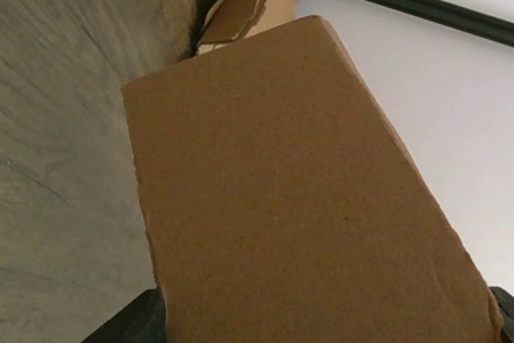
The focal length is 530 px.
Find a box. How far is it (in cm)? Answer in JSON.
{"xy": [335, 318], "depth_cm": 8.3}
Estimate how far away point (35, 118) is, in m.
0.341
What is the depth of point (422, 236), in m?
0.090
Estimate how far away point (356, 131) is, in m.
0.104
